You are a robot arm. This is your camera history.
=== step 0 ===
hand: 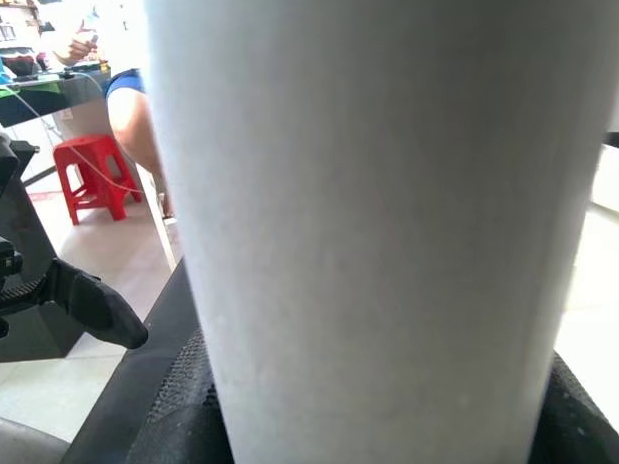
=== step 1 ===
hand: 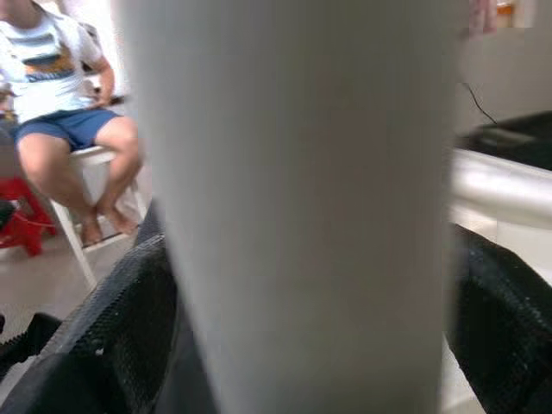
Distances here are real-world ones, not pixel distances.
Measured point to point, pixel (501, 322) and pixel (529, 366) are 0.8 centimeters apart.
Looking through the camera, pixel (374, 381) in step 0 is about 5.5 centimeters away.
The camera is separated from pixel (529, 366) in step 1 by 6.0 centimeters.
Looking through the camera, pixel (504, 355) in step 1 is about 6.5 centimeters away.
